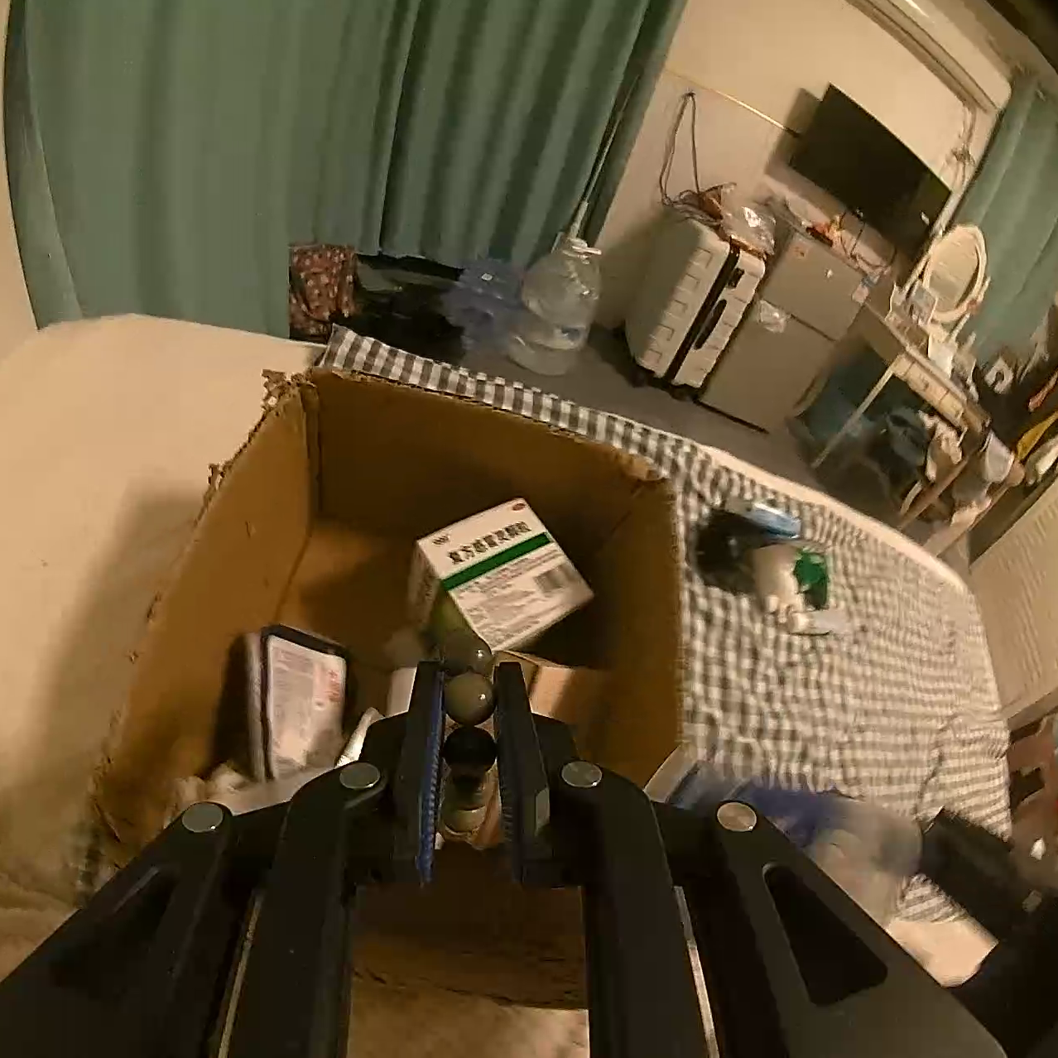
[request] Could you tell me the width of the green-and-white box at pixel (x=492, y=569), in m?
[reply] I'd estimate 0.092 meters.
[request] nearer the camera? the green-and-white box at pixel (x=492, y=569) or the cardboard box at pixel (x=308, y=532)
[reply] Looks like the green-and-white box.
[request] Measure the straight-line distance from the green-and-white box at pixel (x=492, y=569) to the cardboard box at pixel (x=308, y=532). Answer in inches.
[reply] About 5.6 inches.
